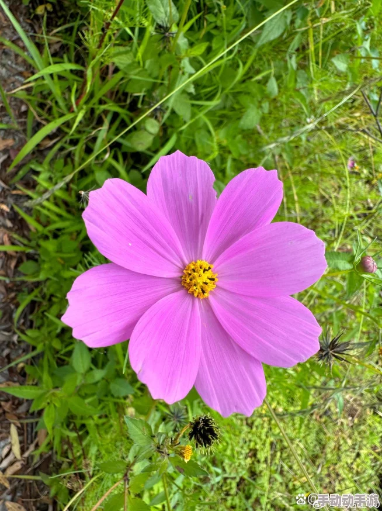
Jaw opening for the pink petal at 111,303? (Unit: cm) Answer in JSON. -> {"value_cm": 2.2}
How far apart, point to point, are the pink petal at 111,303 and the thin stem at 291,446? (Unit: cm) Answer in JSON. -> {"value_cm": 9.2}
Checking: how far is the thin stem at 291,446 from my camera right now? (Unit: cm) Answer in JSON. -> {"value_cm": 17.9}
Let me know the length of the pink petal at 111,303. (Unit: cm) Answer in JSON. -> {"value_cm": 3.4}
